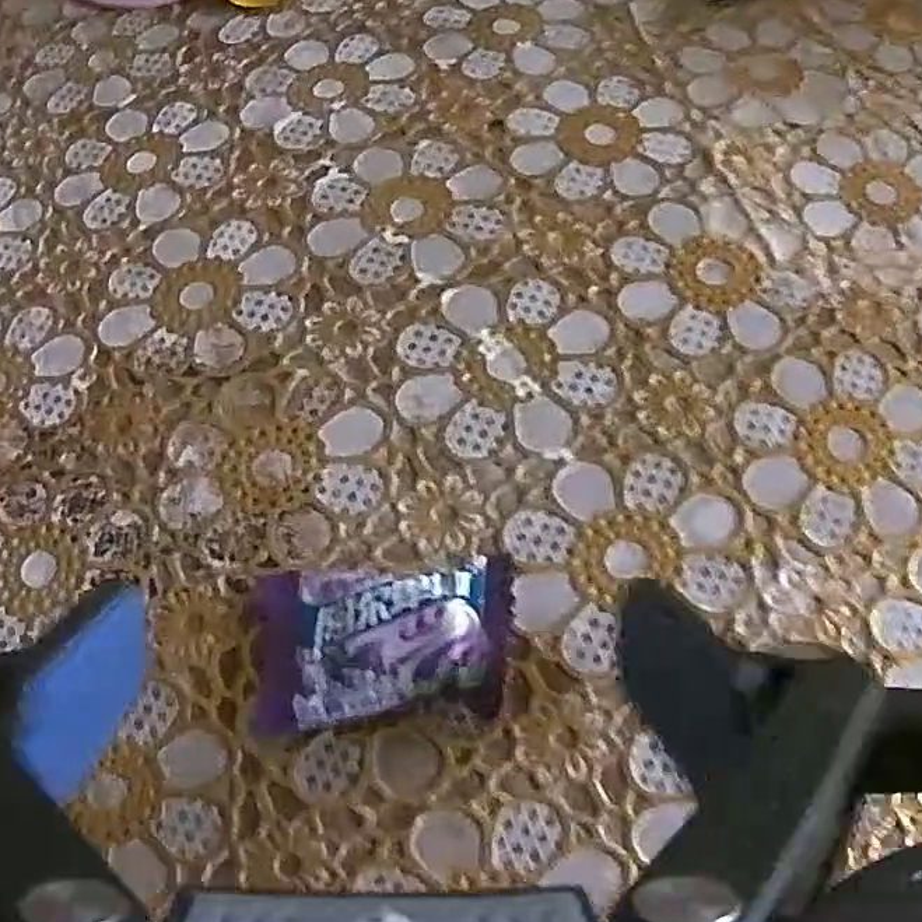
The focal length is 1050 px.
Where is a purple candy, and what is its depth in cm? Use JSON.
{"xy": [377, 645], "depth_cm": 16.0}
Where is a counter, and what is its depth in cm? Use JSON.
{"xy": [673, 256], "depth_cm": 21.0}
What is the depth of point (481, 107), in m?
0.240
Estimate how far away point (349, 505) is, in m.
0.187
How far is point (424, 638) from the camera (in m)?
0.159
